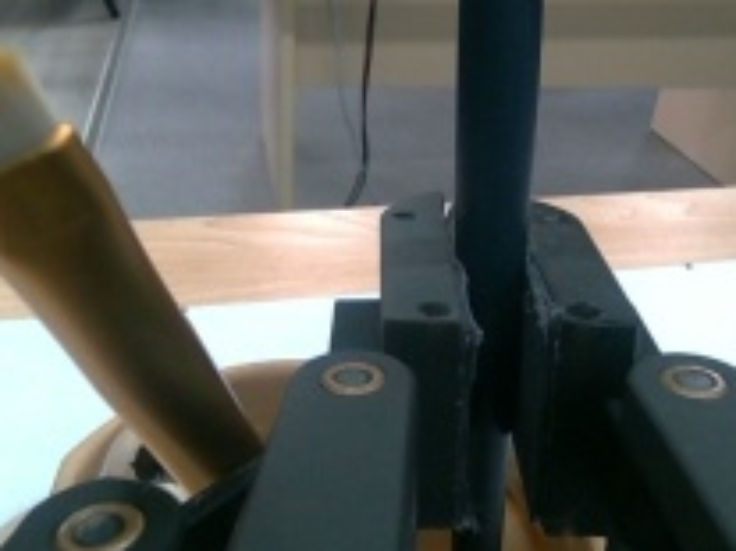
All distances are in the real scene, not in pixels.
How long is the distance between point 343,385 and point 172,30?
9.940ft

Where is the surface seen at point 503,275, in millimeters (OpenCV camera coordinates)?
(16, 0, 91)

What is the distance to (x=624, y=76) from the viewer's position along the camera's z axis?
1571mm

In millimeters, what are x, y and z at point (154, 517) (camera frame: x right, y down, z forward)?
(-17, 19, 62)

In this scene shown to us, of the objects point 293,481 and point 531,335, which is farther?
point 531,335

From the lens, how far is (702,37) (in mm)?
1546

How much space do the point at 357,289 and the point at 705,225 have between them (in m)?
0.190

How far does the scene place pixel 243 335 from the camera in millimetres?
260

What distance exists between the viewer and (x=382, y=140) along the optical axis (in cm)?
201.8

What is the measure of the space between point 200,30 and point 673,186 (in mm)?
1840

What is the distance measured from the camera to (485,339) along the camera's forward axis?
93 millimetres

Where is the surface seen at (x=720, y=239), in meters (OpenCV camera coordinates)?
(0.172, -0.017, 0.369)

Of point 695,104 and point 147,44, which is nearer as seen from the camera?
point 695,104

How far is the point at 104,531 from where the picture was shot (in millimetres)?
62

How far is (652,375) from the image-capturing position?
0.074 meters

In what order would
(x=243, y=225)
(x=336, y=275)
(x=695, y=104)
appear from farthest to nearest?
1. (x=695, y=104)
2. (x=243, y=225)
3. (x=336, y=275)

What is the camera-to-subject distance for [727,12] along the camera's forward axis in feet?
4.994

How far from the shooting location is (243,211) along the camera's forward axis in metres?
1.744

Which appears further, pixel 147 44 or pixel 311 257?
pixel 147 44

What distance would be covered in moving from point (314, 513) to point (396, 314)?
0.027m

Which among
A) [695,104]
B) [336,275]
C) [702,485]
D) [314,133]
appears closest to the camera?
[702,485]

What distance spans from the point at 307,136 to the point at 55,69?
1114mm

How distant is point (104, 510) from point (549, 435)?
0.045m
